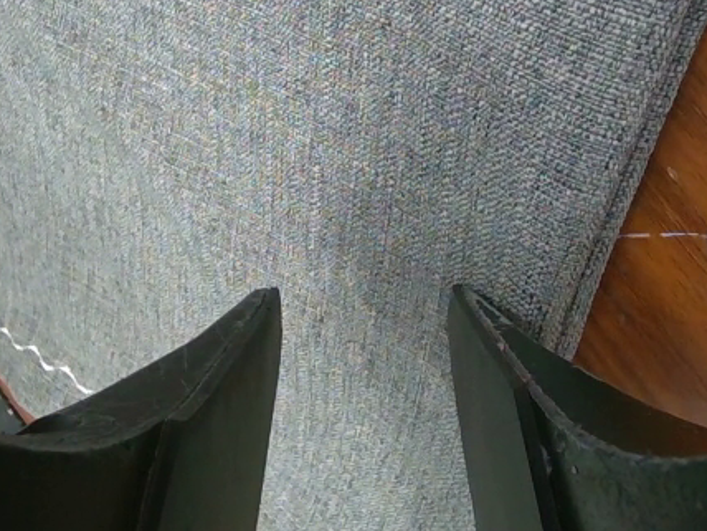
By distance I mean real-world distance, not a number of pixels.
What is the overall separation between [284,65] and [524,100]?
0.192ft

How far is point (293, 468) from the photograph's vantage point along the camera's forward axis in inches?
8.34

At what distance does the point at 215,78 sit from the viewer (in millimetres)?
163

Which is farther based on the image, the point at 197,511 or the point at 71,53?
the point at 71,53

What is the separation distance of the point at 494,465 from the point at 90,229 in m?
0.172

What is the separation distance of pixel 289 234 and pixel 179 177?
4.1 cm

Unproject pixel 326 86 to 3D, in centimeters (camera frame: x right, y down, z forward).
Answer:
(-0.6, -4.0, 14.5)

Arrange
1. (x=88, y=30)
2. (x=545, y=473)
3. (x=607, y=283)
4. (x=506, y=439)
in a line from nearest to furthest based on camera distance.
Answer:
(x=545, y=473) < (x=506, y=439) < (x=607, y=283) < (x=88, y=30)

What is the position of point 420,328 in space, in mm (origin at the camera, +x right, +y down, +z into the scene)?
(16, 15, 157)

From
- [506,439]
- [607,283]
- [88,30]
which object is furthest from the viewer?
[88,30]

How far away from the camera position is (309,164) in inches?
6.17

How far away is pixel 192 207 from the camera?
0.189 metres

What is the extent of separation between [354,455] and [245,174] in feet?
0.282

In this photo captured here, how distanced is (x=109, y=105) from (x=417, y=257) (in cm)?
10.7

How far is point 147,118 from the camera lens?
184 mm

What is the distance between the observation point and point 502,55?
11.8cm

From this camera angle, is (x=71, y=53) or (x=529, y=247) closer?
(x=529, y=247)

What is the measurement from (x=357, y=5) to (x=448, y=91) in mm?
27

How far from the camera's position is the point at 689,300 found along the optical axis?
12.3cm

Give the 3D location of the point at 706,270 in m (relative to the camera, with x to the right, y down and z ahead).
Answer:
(0.066, 0.001, 0.119)

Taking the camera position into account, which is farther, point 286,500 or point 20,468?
point 286,500

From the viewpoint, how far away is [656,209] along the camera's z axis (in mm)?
119

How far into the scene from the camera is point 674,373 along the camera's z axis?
13.1 centimetres
